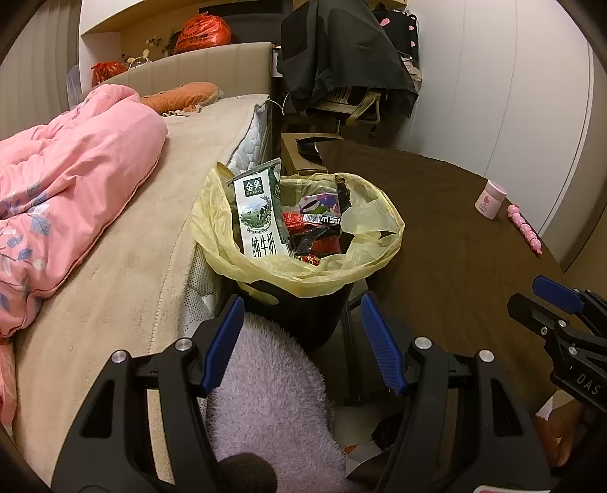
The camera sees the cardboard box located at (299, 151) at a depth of 37 in.
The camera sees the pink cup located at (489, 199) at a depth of 13 in.
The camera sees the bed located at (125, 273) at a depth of 8 in.
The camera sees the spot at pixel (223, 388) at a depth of 7 in.
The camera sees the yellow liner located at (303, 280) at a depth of 8 in.
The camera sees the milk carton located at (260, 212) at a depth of 12 in.
